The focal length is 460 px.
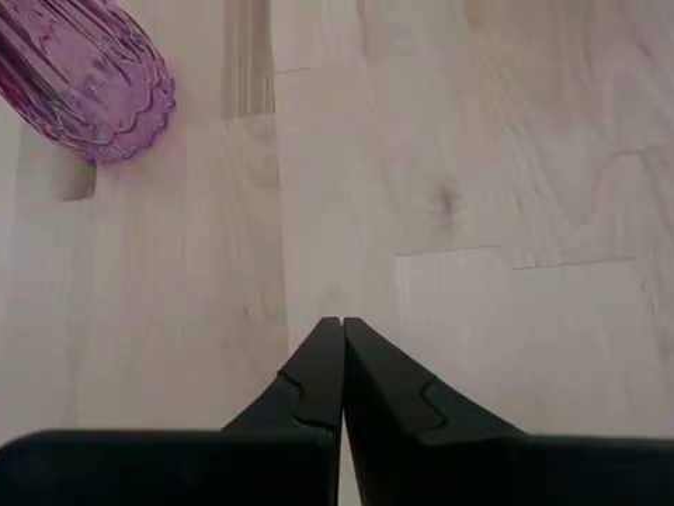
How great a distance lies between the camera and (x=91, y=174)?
21.9 centimetres

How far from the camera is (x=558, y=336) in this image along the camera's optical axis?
0.182 m

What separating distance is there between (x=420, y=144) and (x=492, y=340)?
0.089m

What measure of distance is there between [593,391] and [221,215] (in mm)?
167

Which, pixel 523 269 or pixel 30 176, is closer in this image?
pixel 523 269

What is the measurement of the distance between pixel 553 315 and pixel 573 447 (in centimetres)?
16.2

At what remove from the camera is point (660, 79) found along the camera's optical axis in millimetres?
203

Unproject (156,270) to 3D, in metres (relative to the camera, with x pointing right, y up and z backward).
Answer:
(-0.083, -0.008, -0.204)

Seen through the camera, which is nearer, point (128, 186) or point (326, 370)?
point (326, 370)

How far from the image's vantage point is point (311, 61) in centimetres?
22.2

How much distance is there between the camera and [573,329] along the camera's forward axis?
182mm

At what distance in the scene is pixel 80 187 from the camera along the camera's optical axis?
21.8cm

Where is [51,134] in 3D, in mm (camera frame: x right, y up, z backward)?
(-128, 53, -193)

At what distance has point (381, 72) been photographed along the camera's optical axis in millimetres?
217

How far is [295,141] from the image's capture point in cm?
21.2

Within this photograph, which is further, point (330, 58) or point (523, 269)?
point (330, 58)

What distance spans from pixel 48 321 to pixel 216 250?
0.088 m
